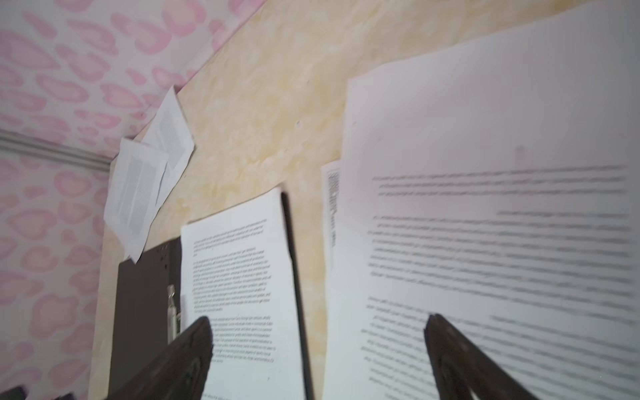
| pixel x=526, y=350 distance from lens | 5 inches |
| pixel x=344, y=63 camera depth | 9 inches |
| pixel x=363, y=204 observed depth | 8 inches |
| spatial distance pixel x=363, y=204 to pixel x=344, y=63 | 6 inches |
